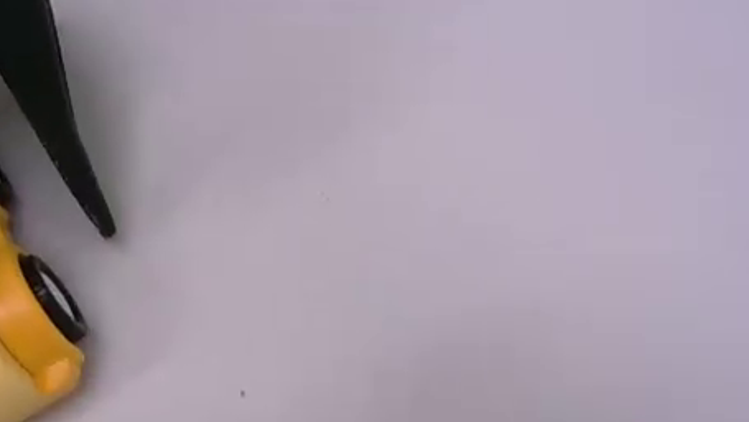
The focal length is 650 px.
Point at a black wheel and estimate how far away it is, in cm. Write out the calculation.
Position in the image: (51, 295)
Opposite edges: (24, 255), (82, 337)
Span in pixels = sqrt((82 - 24)^2 + (337 - 255)^2) = 100 px
True span ≈ 2.6 cm
Distance = focal length * true span / span in pixels = 650 * 2.6 / 100 = 16.9 cm
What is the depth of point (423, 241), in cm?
19.1
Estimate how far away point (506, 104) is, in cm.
20.6
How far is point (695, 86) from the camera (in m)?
0.208
